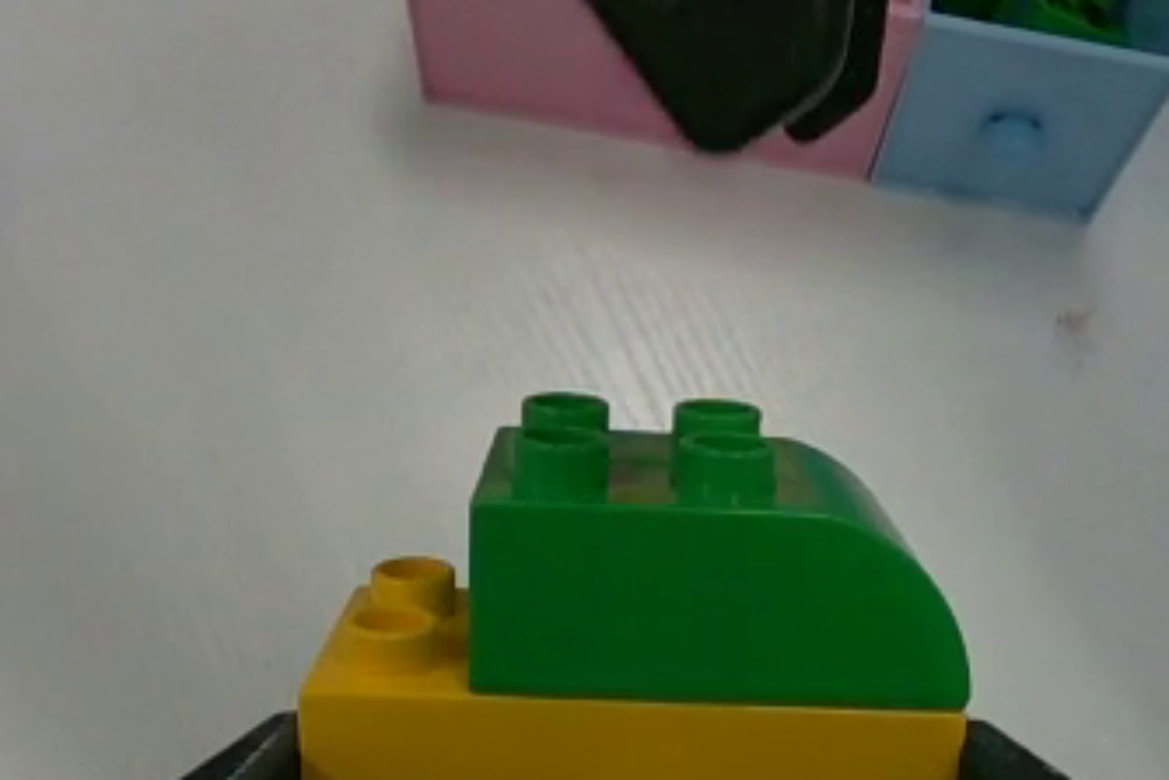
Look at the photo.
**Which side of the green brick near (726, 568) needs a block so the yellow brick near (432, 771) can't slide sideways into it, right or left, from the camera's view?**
left

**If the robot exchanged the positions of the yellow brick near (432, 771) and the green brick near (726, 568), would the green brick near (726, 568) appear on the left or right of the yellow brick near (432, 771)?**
left

